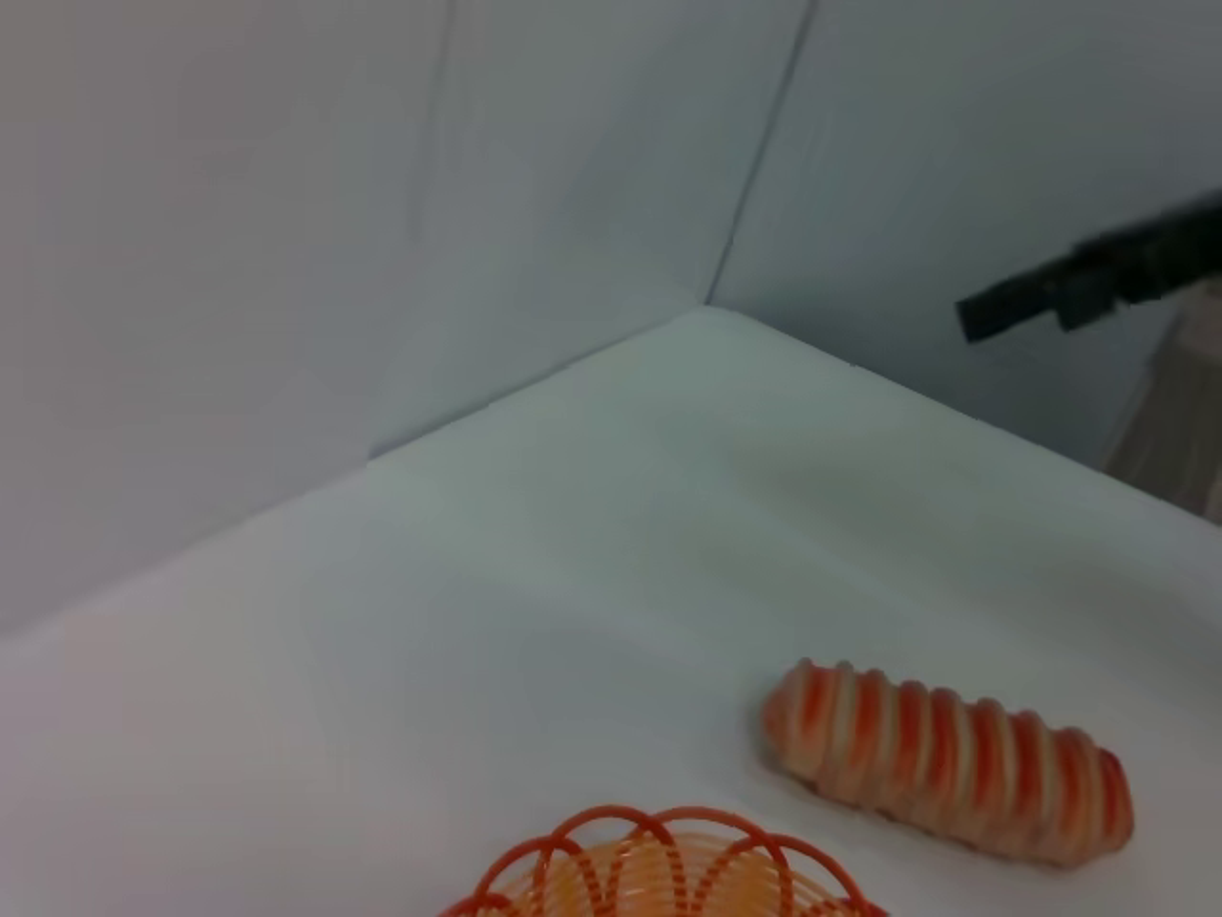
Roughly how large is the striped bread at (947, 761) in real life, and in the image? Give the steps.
Physical span ≈ 14.5 cm
Endpoints: (767, 704), (1132, 821)
Span in pixels = √((1132 − 767)² + (821 − 704)²) = 383 px
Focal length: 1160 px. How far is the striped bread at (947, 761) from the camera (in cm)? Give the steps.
Distance from the camera = focal length × physical span / span in pixels = 1160 × 14.5 / 383 = 43.9 cm
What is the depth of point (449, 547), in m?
0.56
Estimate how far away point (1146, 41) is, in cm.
76.2
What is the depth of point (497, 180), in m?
0.59
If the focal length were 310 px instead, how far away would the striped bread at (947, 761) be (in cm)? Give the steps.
Distance from the camera = focal length × physical span / span in pixels = 310 × 14.5 / 383 = 11.7 cm
